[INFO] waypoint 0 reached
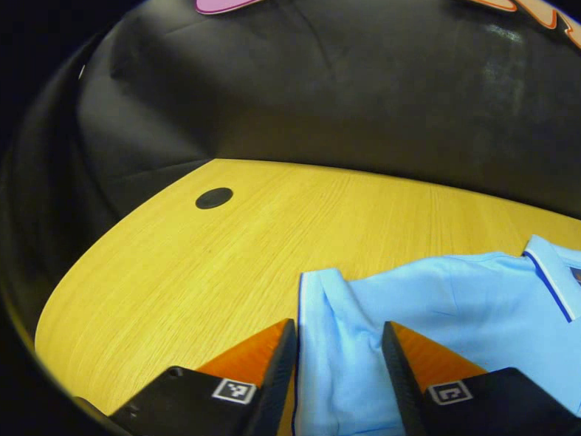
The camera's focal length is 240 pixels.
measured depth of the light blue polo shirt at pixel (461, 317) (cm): 12
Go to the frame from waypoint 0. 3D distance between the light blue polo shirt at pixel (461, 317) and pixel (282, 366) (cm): 12
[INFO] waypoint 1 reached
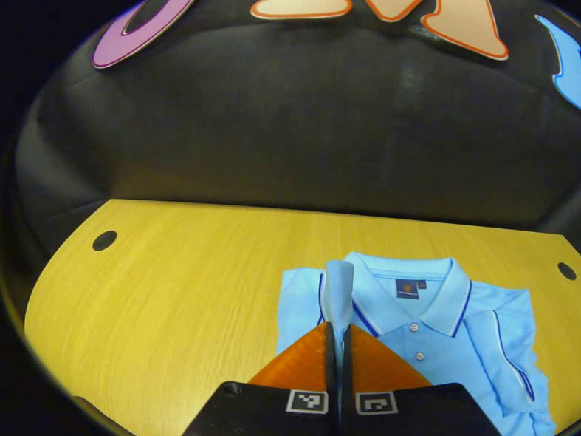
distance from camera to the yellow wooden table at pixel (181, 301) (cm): 22
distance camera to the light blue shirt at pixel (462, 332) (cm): 16
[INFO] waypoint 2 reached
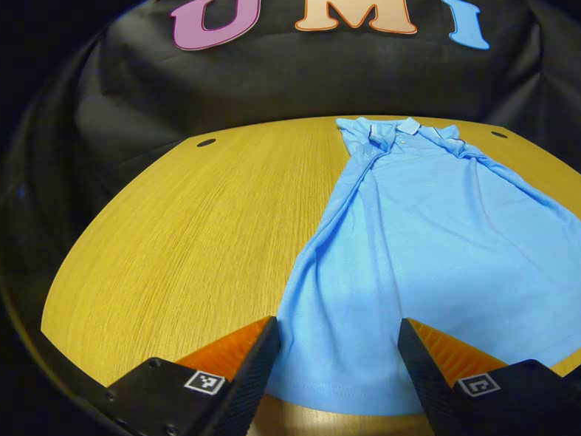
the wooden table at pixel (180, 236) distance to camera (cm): 26
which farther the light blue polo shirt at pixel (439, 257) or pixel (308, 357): light blue polo shirt at pixel (439, 257)
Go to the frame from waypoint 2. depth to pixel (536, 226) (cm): 16
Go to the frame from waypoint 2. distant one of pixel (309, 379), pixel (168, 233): pixel (168, 233)
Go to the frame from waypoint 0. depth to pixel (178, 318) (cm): 15
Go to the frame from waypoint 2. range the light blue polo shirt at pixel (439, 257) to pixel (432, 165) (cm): 20
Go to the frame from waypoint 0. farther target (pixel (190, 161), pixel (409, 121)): pixel (190, 161)
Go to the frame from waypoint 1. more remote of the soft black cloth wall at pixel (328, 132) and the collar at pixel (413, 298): soft black cloth wall
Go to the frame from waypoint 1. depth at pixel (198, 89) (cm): 24
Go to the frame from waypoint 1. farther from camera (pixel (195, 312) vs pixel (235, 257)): pixel (235, 257)
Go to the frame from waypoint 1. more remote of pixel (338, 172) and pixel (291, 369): pixel (338, 172)
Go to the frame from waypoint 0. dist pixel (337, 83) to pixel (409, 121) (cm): 10
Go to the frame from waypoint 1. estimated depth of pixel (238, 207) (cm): 38
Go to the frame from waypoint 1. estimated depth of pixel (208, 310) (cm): 21
